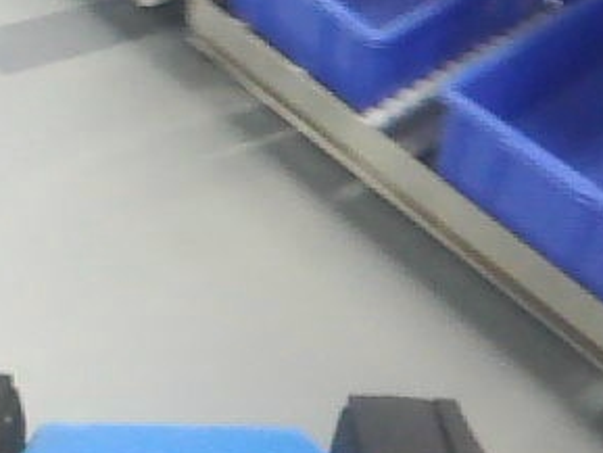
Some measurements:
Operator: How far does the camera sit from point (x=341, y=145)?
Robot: about 1.58 m
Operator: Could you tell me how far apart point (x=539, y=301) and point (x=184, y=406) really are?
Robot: about 0.48 m
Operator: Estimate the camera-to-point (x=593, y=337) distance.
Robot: about 1.36 m
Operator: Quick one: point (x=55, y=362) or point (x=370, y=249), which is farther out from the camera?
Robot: point (x=370, y=249)
